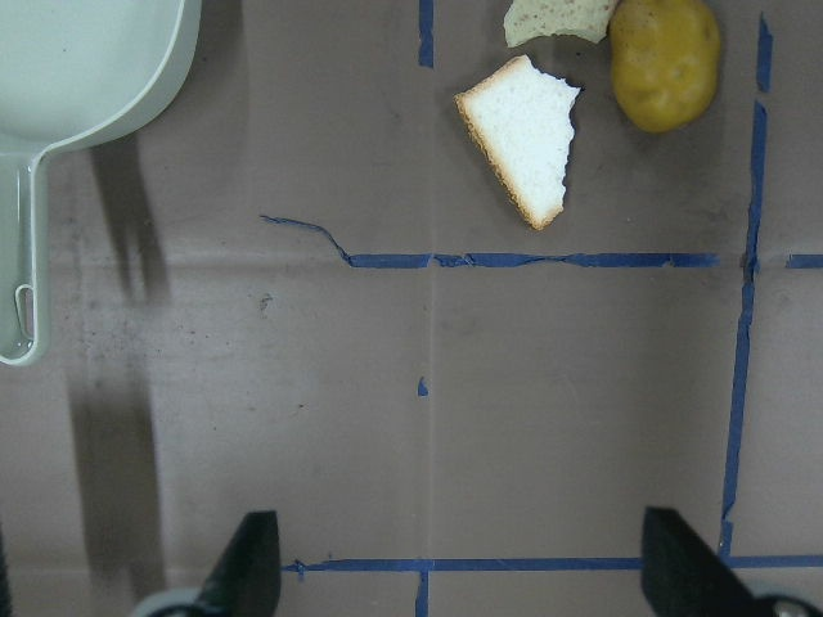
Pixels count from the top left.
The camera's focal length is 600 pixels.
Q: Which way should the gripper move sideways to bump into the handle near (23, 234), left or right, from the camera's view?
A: left
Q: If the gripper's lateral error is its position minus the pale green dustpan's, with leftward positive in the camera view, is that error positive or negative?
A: negative
